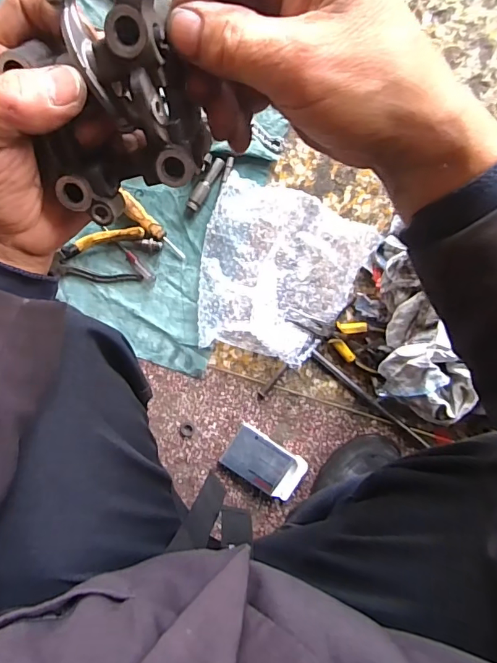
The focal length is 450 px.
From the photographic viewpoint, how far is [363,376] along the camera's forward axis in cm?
65.6

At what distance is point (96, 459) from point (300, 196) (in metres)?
0.44

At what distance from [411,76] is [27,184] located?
170 millimetres

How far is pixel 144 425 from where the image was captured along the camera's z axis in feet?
1.27

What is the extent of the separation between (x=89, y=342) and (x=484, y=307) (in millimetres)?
253

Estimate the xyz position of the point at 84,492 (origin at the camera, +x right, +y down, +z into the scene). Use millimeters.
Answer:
(-122, 119, 329)

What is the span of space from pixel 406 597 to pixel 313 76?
312 mm

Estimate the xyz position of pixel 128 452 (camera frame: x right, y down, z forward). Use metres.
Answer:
(-0.097, 0.096, 0.357)

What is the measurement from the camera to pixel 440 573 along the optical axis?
0.30 m

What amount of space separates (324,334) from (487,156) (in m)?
0.46

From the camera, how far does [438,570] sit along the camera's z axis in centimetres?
29.8

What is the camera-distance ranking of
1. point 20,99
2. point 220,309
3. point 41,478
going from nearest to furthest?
1. point 20,99
2. point 41,478
3. point 220,309

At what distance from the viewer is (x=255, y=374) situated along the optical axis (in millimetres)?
666

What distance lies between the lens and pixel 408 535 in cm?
32.4

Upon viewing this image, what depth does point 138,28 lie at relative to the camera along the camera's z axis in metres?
0.17

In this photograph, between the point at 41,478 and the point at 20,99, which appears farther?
the point at 41,478

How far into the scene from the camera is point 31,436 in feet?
0.99

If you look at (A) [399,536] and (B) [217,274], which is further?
(B) [217,274]

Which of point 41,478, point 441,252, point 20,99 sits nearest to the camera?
point 20,99

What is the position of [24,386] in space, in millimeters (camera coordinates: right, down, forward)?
(-134, 33, 260)

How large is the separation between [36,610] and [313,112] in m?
0.27

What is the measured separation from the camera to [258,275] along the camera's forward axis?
0.63m

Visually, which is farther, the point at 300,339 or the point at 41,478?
the point at 300,339
